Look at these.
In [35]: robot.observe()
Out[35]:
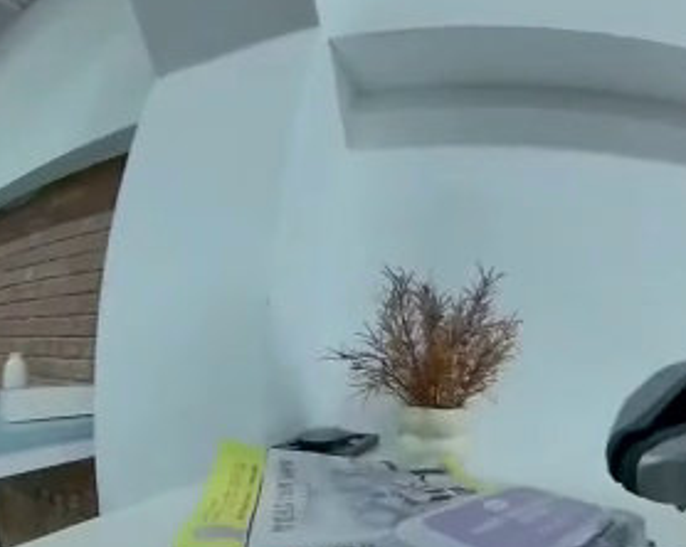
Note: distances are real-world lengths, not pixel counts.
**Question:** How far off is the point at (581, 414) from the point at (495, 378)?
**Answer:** 22.5 centimeters

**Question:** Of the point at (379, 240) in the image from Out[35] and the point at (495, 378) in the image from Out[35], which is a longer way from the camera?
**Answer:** The point at (379, 240) in the image from Out[35]

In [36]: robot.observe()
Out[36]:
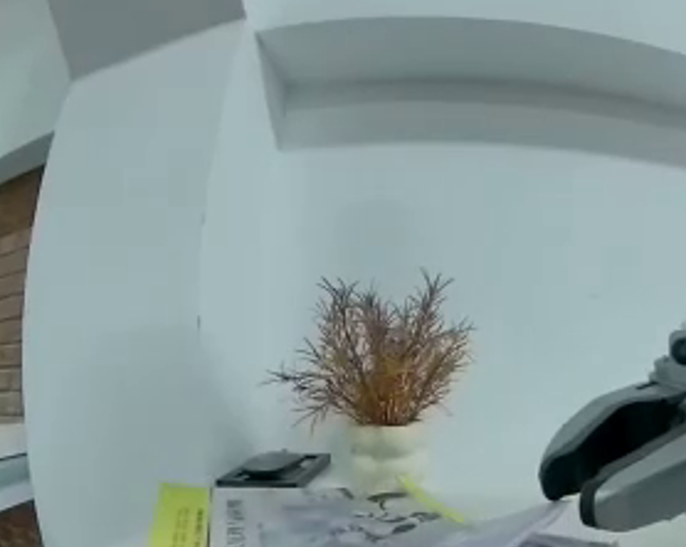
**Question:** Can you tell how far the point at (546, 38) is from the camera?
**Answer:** 55.4 centimeters

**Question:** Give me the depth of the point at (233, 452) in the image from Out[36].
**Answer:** 53.8 centimeters

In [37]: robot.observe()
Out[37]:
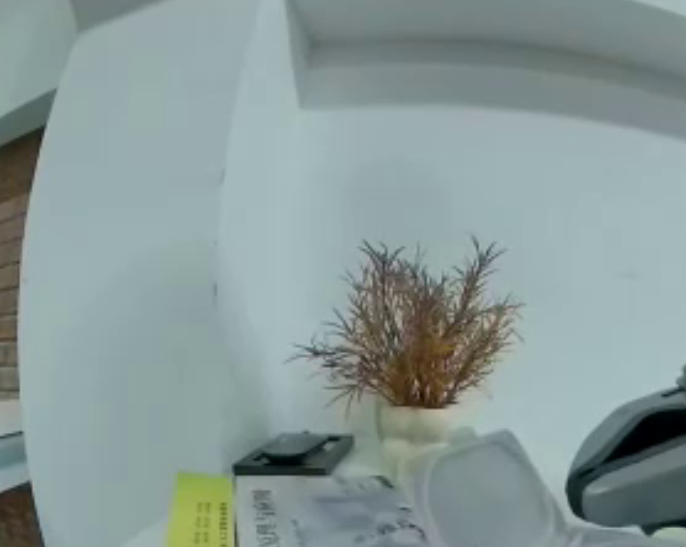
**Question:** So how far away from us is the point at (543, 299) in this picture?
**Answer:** 53.8 centimeters

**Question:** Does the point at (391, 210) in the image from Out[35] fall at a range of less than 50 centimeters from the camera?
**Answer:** No

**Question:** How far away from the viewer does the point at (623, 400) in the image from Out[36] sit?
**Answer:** 16.2 centimeters

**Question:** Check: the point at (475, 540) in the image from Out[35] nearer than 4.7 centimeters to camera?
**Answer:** No

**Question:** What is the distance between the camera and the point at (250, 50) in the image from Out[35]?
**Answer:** 74.7 centimeters

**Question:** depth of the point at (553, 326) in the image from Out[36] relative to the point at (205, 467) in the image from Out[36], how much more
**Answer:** 8.5 centimeters

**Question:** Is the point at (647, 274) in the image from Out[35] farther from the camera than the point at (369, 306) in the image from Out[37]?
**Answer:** Yes

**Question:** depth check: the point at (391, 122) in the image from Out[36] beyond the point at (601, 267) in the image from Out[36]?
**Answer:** Yes

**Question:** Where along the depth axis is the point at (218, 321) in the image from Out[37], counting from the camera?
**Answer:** 47.1 centimeters

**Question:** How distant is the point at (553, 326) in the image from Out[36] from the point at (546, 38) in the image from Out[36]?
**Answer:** 51.2 centimeters

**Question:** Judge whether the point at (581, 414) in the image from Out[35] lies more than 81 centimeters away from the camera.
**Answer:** No

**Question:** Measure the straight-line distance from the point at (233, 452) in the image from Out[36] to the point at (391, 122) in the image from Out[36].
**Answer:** 63.6 centimeters

